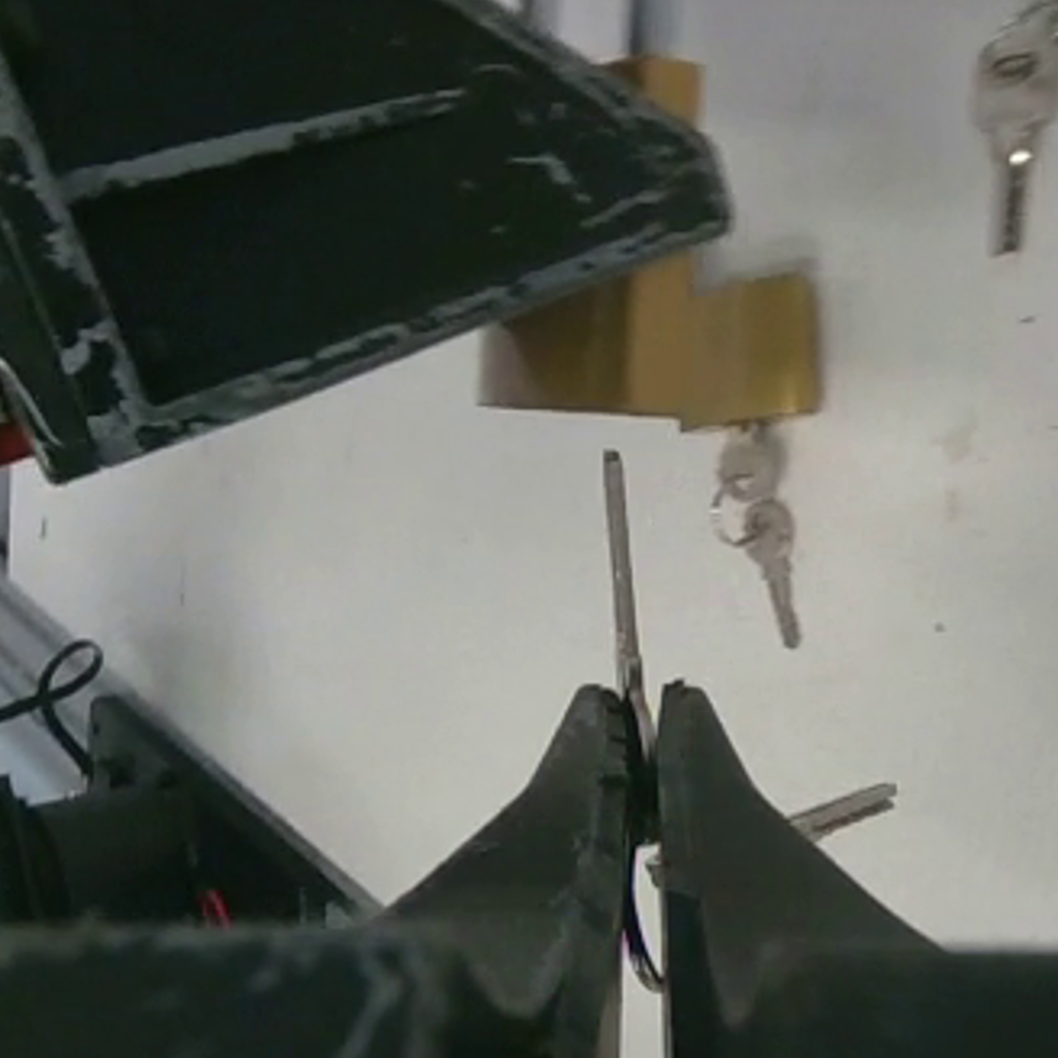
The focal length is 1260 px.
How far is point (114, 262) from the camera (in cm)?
12.3
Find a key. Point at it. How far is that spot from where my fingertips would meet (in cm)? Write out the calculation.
Where the fingertips would meet: at (647, 712), depth ≈ 14.9 cm
Key: at (1024, 56), depth ≈ 23.9 cm
Forward = object depth - fingertip depth = 23.9 - 14.9 = 9.0 cm
Right of the fingertips ≈ 7.1 cm
Down from the fingertips ≈ -11.5 cm
Total distance = sqrt(forward^2 + right^2 + down^2) = sqrt(9.0^2 + 7.1^2 + (-11.5)^2) = 16.2 cm
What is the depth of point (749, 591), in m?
0.301
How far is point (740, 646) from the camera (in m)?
0.305
